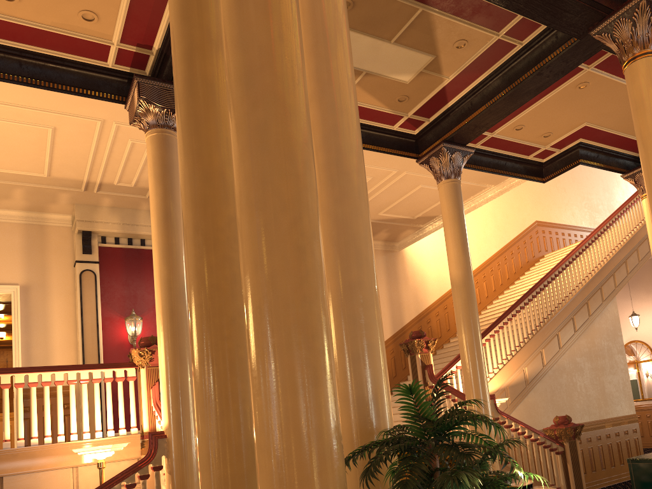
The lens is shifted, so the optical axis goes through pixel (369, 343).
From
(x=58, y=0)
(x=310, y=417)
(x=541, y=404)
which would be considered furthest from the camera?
(x=541, y=404)

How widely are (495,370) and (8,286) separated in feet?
28.4

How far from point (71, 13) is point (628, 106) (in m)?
7.56

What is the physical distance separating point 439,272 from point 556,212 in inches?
227

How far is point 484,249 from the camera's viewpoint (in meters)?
16.0

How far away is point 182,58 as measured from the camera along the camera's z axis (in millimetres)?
3053

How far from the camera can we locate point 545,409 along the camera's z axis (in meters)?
10.7

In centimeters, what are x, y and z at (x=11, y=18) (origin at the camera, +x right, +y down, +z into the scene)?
(-351, -315, 537)

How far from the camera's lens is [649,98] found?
5.75 meters

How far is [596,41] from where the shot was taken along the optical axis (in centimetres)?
636

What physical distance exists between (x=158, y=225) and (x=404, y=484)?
4770mm

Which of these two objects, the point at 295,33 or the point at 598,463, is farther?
the point at 598,463

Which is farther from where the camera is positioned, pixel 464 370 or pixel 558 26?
pixel 464 370

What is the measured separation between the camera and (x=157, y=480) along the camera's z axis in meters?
5.61

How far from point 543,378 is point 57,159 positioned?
9.16 meters

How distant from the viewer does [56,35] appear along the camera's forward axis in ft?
18.6

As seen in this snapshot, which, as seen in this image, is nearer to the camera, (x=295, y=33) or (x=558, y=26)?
(x=295, y=33)

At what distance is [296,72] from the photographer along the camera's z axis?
2.34 metres

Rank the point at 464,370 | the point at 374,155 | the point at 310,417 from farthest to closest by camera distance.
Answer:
the point at 374,155
the point at 464,370
the point at 310,417

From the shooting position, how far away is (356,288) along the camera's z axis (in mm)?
3311

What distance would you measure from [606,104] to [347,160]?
263 inches

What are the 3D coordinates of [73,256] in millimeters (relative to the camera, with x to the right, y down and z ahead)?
(-5479, -1589, 10202)

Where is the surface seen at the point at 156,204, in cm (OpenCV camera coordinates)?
(-234, -151, 603)
